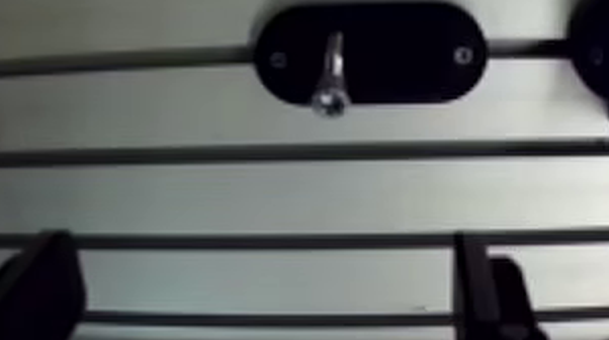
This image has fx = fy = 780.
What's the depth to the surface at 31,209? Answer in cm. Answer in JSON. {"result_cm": 40.7}
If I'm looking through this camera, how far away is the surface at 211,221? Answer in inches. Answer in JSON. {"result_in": 15.7}
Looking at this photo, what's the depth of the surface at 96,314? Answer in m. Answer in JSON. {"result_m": 0.435}
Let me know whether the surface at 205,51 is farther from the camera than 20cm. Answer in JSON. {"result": true}
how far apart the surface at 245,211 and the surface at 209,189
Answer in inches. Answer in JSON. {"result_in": 0.9}
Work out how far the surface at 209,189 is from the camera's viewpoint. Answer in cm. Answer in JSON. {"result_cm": 39.1}
